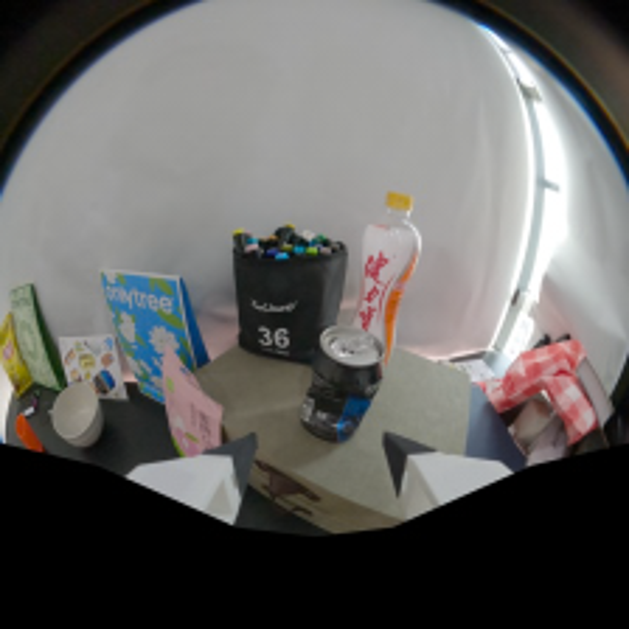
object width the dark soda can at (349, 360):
0.053 m
